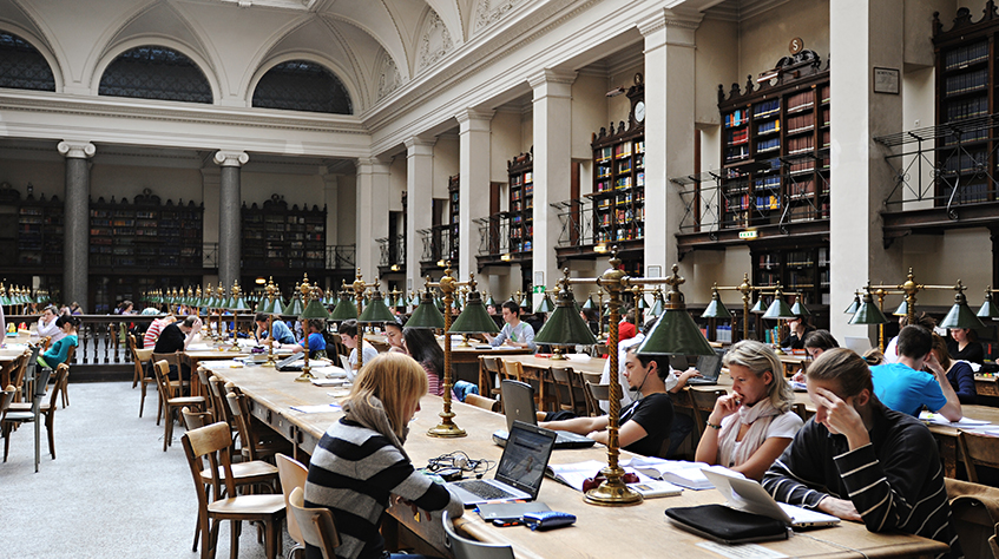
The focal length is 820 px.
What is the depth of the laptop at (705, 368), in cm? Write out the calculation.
Opposite edges: (688, 384), (725, 350)
Physical span ≈ 37.0 cm
Span in pixels = √((725 - 688)² + (384 - 350)²) = 50 px
Depth = focal length · physical span / span in pixels = 820 · 37.0 / 50 = 606.8 cm
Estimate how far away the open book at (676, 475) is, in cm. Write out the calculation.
Opposite edges: (629, 461), (714, 487)
Physical span ≈ 31.3 cm
Span in pixels = √((714 - 629)² + (487 - 461)²) = 89 px
Depth = focal length · physical span / span in pixels = 820 · 31.3 / 89 = 288.4 cm
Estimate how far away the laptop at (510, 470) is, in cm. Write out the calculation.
Opposite edges: (466, 507), (547, 429)
Physical span ≈ 37.0 cm
Span in pixels = √((547 - 466)² + (507 - 429)²) = 112 px
Depth = focal length · physical span / span in pixels = 820 · 37.0 / 112 = 270.9 cm
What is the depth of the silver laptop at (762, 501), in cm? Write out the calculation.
Opposite edges: (700, 468), (836, 525)
Physical span ≈ 40.9 cm
Span in pixels = √((836 - 700)² + (525 - 468)²) = 147 px
Depth = focal length · physical span / span in pixels = 820 · 40.9 / 147 = 228.1 cm
